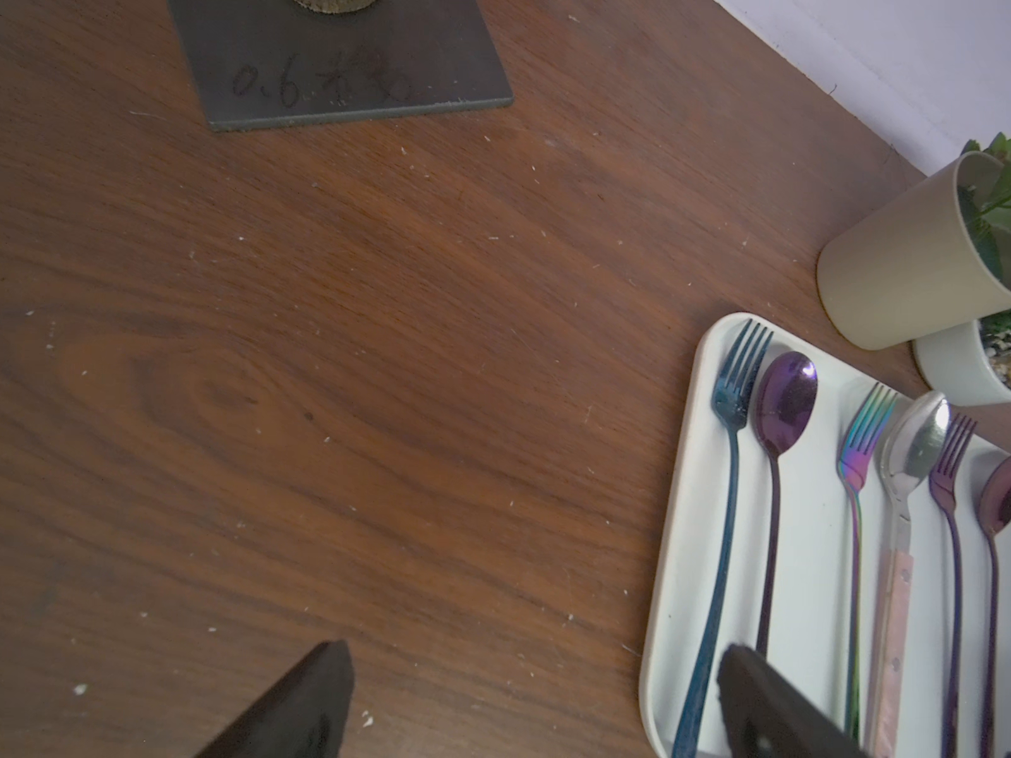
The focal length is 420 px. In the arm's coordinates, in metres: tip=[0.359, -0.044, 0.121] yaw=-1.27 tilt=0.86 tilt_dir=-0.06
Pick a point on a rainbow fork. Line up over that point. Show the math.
Rainbow fork: pixel (853, 484)
Going straight down, the gripper lands at: (442, 601)
Error right in the image ≈ 0.258 m
Error up in the image ≈ 0.057 m
Image right, in the arm's axes = (cos(yaw), sin(yaw)) = (cos(-1.27), sin(-1.27)) = (0.296, -0.955)
Image up, in the arm's axes = (-sin(yaw), cos(yaw)) = (0.955, 0.296)
Move = error right × image right + error up × image up = 0.258 × (0.296, -0.955) + 0.057 × (0.955, 0.296) = (0.131, -0.230) m
Target = tip + move = (0.359, -0.044) + (0.131, -0.230) = (0.490, -0.274) m
Length of the move = √(0.131² + (-0.230)²) = 0.265 m
Lined up before moving (within 0.02 m)? 0.265 ≥ 0.02, so no
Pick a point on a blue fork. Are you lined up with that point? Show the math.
Blue fork: pixel (734, 407)
Going straight down, the gripper lands at: (442, 601)
Error right in the image ≈ 0.162 m
Error up in the image ≈ 0.093 m
Image right, in the arm's axes = (cos(yaw), sin(yaw)) = (cos(-1.27), sin(-1.27)) = (0.296, -0.955)
Image up, in the arm's axes = (-sin(yaw), cos(yaw)) = (0.955, 0.296)
Move = error right × image right + error up × image up = 0.162 × (0.296, -0.955) + 0.093 × (0.955, 0.296) = (0.137, -0.127) m
Target = tip + move = (0.359, -0.044) + (0.137, -0.127) = (0.496, -0.171) m
Length of the move = √(0.137² + (-0.127)²) = 0.187 m
Lined up (within 0.02 m)? 0.187 ≥ 0.02, so no
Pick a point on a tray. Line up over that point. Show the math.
Tray: pixel (666, 590)
Going straight down, the gripper lands at: (442, 601)
Error right in the image ≈ 0.110 m
Error up in the image ≈ 0.001 m
Image right, in the arm's axes = (cos(yaw), sin(yaw)) = (cos(-1.27), sin(-1.27)) = (0.296, -0.955)
Image up, in the arm's axes = (-sin(yaw), cos(yaw)) = (0.955, 0.296)
Move = error right × image right + error up × image up = 0.110 × (0.296, -0.955) + 0.001 × (0.955, 0.296) = (0.034, -0.105) m
Target = tip + move = (0.359, -0.044) + (0.034, -0.105) = (0.393, -0.149) m
Length of the move = √(0.034² + (-0.105)²) = 0.110 m
Lined up before moving (within 0.02 m)? 0.110 ≥ 0.02, so no
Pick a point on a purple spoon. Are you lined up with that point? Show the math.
Purple spoon: pixel (774, 448)
Going straight down, the gripper lands at: (442, 601)
Error right in the image ≈ 0.188 m
Error up in the image ≈ 0.073 m
Image right, in the arm's axes = (cos(yaw), sin(yaw)) = (cos(-1.27), sin(-1.27)) = (0.296, -0.955)
Image up, in the arm's axes = (-sin(yaw), cos(yaw)) = (0.955, 0.296)
Move = error right × image right + error up × image up = 0.188 × (0.296, -0.955) + 0.073 × (0.955, 0.296) = (0.125, -0.158) m
Target = tip + move = (0.359, -0.044) + (0.125, -0.158) = (0.484, -0.202) m
Length of the move = √(0.125² + (-0.158)²) = 0.201 m
Lined up (within 0.02 m)? 0.201 ≥ 0.02, so no
